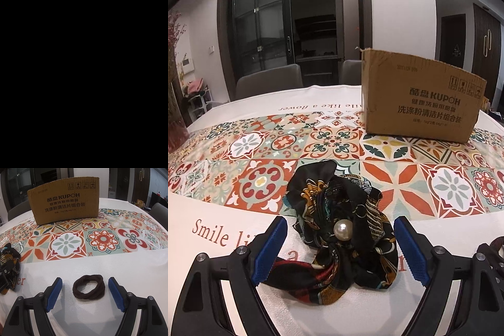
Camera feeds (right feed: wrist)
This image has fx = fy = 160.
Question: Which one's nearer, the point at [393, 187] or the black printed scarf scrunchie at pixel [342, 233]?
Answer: black printed scarf scrunchie at pixel [342, 233]

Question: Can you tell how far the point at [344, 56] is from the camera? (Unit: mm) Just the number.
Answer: 1325

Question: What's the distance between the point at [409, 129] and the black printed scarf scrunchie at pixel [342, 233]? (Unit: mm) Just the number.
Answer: 228

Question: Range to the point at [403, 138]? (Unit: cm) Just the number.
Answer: 27.2

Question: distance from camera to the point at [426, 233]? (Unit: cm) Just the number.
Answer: 13.8

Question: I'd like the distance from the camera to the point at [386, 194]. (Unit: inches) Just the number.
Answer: 7.1

